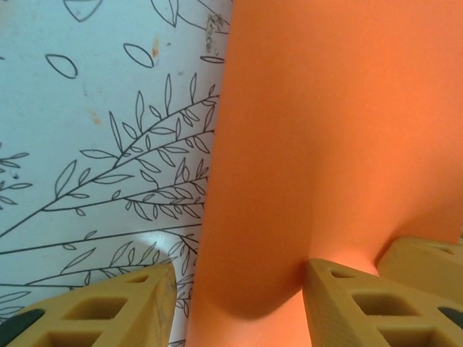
- Calculate the tool-frame translation, excluding approach, that aligns the gripper with the orange sheet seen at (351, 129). I need it in mm. Format: JSON Use signs: + is right and down.
- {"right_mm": 31, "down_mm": -43}
- Along the direction of approach, how far does the orange sheet lie ahead of the tips? I need it in mm. Format: JSON
- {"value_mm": 11}
